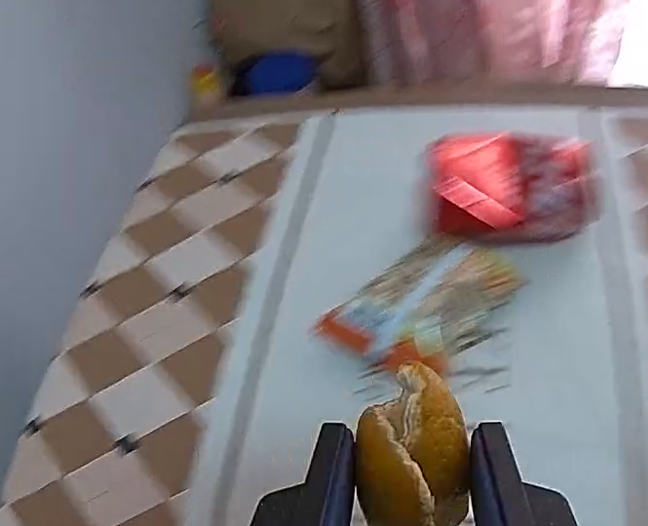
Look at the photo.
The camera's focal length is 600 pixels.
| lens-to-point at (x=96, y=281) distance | 464 millimetres |
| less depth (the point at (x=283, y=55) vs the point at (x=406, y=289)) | the point at (x=406, y=289) |
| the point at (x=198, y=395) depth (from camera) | 373 millimetres |
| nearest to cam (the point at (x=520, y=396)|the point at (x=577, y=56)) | the point at (x=520, y=396) |
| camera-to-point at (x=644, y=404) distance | 297 millimetres |
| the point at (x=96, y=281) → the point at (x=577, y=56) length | 911 millimetres |
